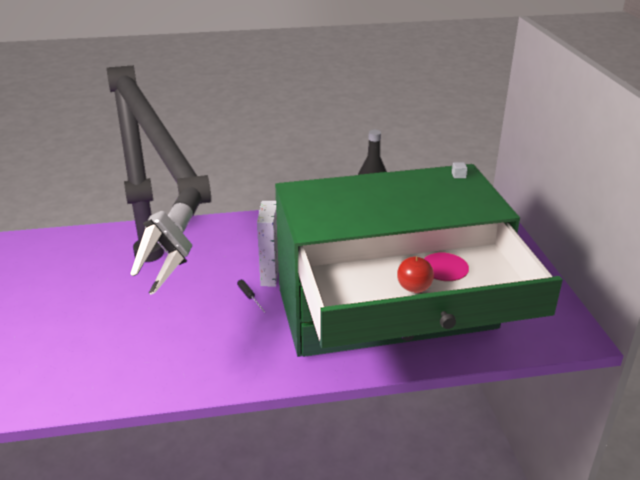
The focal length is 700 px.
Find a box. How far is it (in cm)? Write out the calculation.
Pixel: (267, 243)
Opposite edges: (265, 201), (269, 285)
Size in pixels = √((269 - 265)² + (285 - 201)²) = 84 px
Actual size ≈ 20.0 cm
Distance = focal length · actual size / size in pixels = 700 · 20.0 / 84 = 166.7 cm
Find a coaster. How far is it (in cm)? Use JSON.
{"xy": [448, 266], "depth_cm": 138.9}
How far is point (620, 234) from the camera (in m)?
1.43
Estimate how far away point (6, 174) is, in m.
3.62
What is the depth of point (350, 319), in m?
1.17
